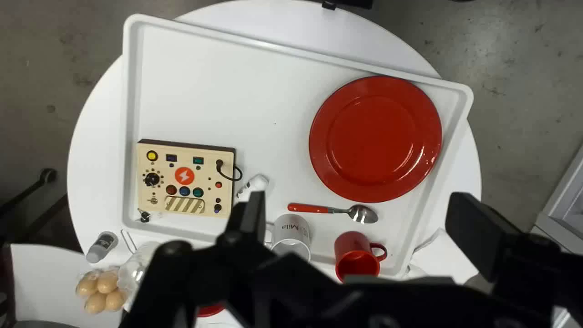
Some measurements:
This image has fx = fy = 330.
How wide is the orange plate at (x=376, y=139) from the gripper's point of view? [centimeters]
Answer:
approximately 25.9 cm
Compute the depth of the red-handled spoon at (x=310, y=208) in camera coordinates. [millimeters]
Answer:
approximately 724 mm
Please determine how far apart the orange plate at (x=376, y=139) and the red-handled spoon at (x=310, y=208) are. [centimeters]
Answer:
approximately 20.3 cm
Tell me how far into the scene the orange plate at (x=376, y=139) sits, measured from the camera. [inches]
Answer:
approximately 26.1 in
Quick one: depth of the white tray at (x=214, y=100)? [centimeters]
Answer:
approximately 65.2 cm
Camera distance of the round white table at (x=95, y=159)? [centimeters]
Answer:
approximately 70.5 cm
